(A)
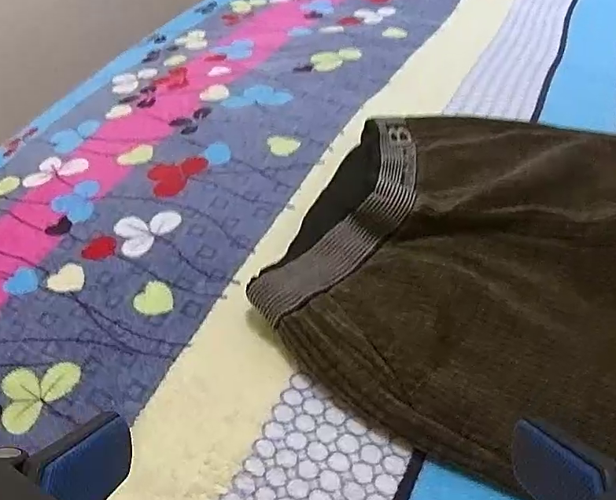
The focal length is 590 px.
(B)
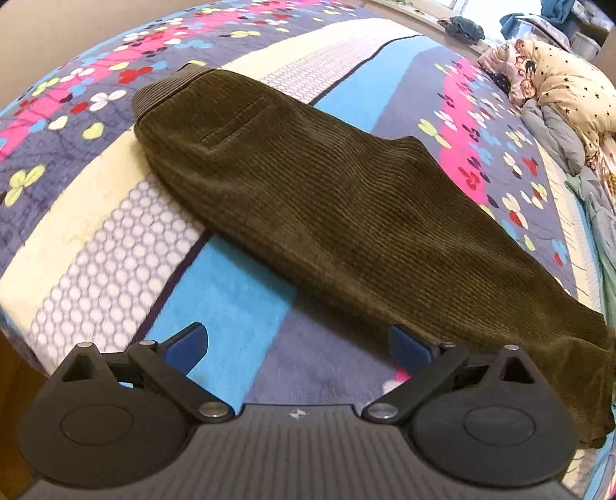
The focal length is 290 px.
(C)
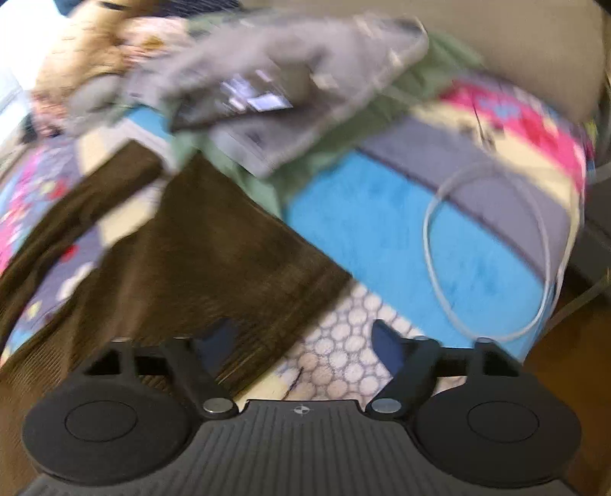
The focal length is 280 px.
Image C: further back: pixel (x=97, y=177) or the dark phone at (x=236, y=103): pixel (x=97, y=177)
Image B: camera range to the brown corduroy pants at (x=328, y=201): 29.0 cm
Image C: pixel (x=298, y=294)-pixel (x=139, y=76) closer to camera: pixel (x=298, y=294)
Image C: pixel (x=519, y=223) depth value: 20.6 cm
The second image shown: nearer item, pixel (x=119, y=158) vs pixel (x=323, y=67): pixel (x=119, y=158)
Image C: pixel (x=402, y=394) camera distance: 6.1 cm
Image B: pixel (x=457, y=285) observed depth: 28.7 cm
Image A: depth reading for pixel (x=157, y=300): 48.5 cm
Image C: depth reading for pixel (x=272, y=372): 18.5 cm
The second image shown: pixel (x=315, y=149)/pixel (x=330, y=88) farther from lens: pixel (x=330, y=88)
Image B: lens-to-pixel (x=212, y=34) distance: 52.1 cm
